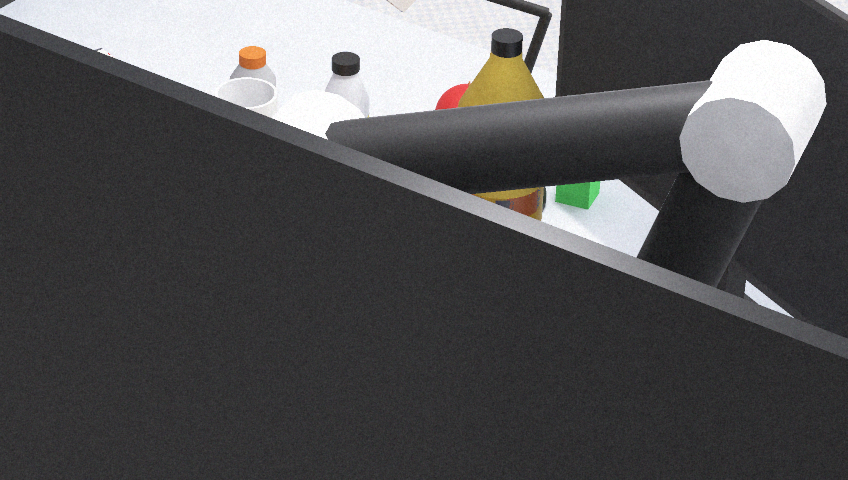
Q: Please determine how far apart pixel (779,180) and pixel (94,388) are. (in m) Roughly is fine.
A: Looks like 0.6 m.
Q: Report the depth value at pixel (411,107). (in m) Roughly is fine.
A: 2.8 m or so.
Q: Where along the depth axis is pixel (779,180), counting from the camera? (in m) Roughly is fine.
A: 1.8 m from the camera.
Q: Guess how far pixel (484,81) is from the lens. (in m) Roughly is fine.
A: Somewhere near 2.3 m.
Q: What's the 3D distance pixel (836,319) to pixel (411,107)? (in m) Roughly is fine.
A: I get 0.7 m.
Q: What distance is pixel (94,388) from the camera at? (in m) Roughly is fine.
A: I'd say 1.9 m.
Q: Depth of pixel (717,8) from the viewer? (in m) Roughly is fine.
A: 2.2 m or so.
